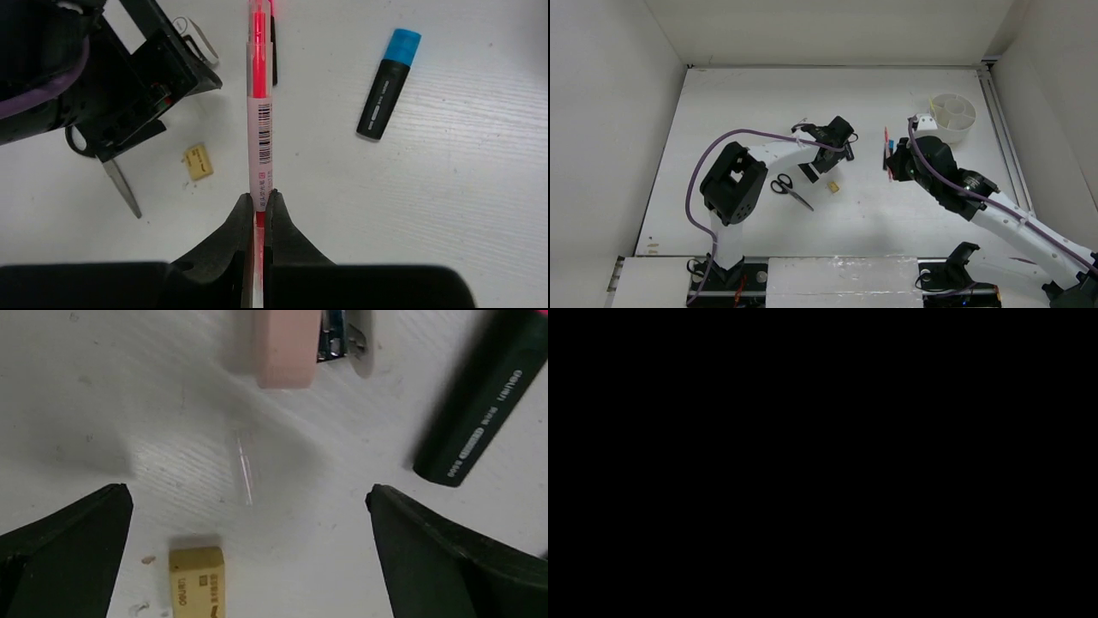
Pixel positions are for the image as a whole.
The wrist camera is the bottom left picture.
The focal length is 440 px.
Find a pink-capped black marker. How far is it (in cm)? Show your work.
Pixel: (516, 354)
Edges: (486, 327), (544, 365)
Size in pixels = √((544 - 486)² + (365 - 327)²) = 69 px
Physical size ≈ 2.5 cm
Depth = focal length × physical size / size in pixels = 440 × 2.5 / 69 = 15.9 cm
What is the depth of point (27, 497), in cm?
15.5
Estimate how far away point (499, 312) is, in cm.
15.6
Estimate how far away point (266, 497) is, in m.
0.177
